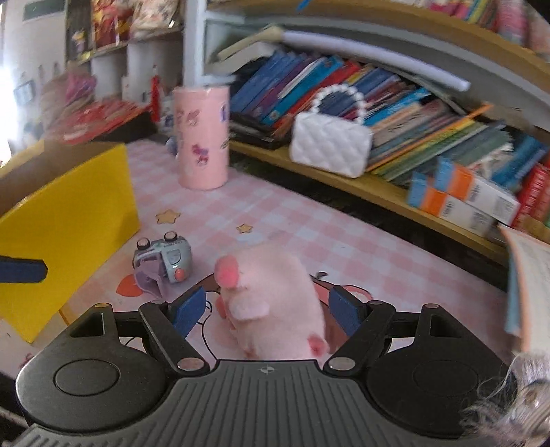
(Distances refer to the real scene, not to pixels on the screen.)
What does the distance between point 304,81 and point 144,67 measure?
614 mm

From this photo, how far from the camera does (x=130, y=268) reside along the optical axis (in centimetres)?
25.3

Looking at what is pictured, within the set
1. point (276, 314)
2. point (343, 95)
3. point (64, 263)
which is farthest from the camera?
point (343, 95)

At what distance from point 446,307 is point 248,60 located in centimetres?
49.5

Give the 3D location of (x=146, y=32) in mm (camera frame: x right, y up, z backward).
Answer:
(-358, 587, -540)

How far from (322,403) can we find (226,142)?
0.382 m

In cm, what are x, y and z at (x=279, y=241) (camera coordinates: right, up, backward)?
(1.6, -1.6, -31.2)

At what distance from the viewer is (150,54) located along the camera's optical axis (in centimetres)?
65.6

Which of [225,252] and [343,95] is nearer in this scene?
[225,252]

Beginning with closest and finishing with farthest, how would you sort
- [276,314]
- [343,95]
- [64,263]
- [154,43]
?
[276,314]
[64,263]
[343,95]
[154,43]

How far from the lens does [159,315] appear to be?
0.080 meters

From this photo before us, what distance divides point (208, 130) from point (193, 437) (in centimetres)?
36.5

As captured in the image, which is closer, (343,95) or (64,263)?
(64,263)

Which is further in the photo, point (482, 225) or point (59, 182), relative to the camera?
point (482, 225)

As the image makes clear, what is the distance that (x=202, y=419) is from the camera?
0.038 metres

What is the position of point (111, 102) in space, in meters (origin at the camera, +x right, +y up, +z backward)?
(-0.524, 0.426, -0.675)

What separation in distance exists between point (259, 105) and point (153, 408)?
20.49 inches

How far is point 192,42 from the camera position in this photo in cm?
38.5

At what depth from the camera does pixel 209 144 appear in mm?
357

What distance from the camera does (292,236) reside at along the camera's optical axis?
0.322 metres

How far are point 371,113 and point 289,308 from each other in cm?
34.0

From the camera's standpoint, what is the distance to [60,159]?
289mm

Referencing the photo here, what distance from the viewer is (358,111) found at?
1.135ft
